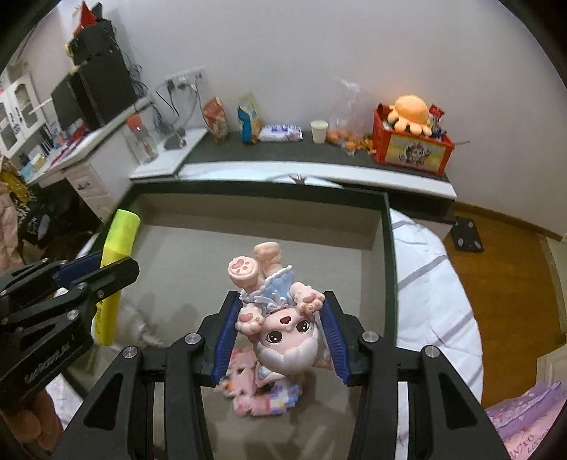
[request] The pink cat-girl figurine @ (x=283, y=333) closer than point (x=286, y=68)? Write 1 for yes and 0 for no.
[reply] 1
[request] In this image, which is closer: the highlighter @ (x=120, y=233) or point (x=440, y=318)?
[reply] highlighter @ (x=120, y=233)
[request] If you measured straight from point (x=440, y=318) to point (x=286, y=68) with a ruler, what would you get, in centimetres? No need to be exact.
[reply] 98
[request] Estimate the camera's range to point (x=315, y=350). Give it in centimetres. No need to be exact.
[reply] 10
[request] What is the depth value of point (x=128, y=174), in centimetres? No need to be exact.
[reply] 85
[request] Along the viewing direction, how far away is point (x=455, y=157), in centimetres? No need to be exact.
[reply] 82
